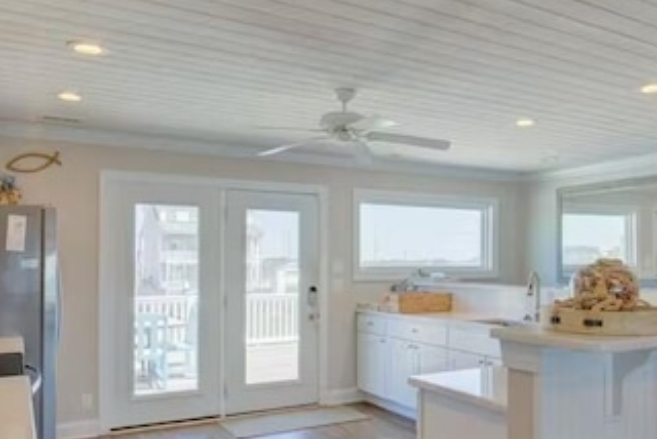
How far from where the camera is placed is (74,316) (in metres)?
4.78

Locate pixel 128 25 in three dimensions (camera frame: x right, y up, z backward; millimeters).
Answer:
(-833, 809, -2730)

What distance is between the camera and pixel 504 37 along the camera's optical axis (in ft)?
8.97

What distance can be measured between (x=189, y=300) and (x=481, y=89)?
2955mm

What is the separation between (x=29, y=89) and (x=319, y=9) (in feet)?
6.97

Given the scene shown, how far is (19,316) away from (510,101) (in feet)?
10.7

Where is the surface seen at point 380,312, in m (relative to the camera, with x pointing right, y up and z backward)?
(0.49, -0.85, -5.53)

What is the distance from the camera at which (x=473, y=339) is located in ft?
15.0

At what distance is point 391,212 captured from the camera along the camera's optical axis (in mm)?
6185

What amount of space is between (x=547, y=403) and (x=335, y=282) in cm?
412

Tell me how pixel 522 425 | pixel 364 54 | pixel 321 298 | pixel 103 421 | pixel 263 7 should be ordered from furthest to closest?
pixel 321 298 > pixel 103 421 > pixel 364 54 > pixel 263 7 > pixel 522 425

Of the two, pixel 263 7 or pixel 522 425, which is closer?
pixel 522 425

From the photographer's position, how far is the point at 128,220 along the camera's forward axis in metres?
5.00

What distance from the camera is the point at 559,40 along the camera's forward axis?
274 centimetres

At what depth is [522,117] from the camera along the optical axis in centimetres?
420

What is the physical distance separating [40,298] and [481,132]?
3235 mm

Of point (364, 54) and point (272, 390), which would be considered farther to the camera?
point (272, 390)

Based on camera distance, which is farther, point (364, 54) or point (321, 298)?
point (321, 298)

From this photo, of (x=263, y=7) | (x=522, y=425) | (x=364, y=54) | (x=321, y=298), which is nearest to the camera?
(x=522, y=425)

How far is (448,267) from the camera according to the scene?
6.47 m

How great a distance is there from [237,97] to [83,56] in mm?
929

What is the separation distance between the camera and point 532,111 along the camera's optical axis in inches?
158

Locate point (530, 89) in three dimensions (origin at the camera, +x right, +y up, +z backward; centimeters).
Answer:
(116, 74, -351)
